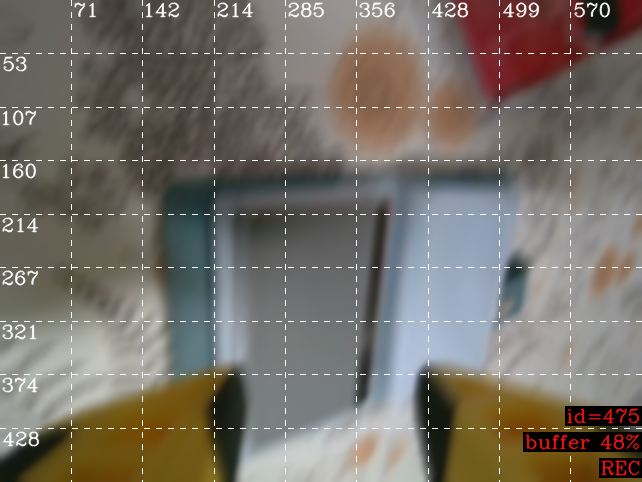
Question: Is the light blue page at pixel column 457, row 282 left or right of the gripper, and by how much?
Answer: Roughly 56 mm to the right.

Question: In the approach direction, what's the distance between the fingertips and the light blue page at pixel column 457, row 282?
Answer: Around 77 mm forward.

